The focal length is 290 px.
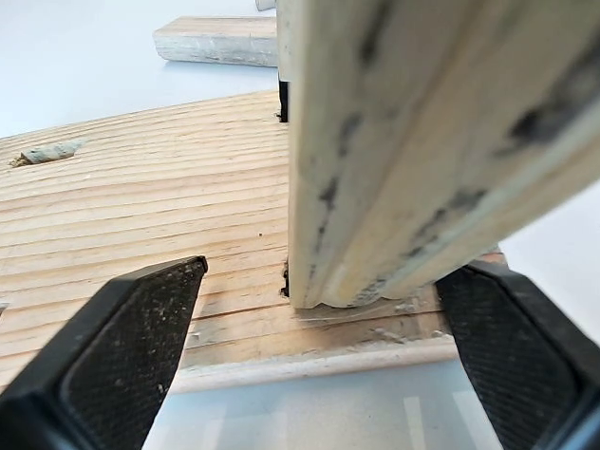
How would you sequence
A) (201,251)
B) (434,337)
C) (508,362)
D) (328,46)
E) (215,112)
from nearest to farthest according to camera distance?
(328,46), (508,362), (434,337), (201,251), (215,112)

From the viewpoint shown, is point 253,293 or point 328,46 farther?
point 253,293

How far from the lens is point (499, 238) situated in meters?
0.059

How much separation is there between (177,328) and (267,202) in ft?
0.210

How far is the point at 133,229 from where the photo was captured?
0.124 m

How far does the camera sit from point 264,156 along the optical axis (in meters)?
0.147

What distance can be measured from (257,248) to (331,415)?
0.215 ft

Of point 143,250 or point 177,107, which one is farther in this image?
point 177,107

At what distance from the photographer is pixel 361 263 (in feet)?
0.217

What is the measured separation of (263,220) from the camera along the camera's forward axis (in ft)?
0.395

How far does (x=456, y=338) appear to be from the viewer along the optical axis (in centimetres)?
7.6

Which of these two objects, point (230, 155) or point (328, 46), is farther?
point (230, 155)

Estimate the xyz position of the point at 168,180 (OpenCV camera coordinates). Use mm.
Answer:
(-63, -21, 142)

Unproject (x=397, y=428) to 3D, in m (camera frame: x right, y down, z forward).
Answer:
(0.033, 0.068, 0.092)

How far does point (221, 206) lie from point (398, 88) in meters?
0.103

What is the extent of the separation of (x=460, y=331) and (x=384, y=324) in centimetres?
2.1

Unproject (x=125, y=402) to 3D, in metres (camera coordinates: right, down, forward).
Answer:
(-0.036, 0.036, 0.058)

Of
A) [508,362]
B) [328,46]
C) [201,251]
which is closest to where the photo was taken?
[328,46]

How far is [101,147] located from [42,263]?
7.7 centimetres

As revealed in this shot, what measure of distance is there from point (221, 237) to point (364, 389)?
7.9 centimetres

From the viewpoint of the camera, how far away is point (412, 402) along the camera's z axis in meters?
0.095

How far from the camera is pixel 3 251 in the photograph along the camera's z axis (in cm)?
12.4

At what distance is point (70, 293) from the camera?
10.7 centimetres
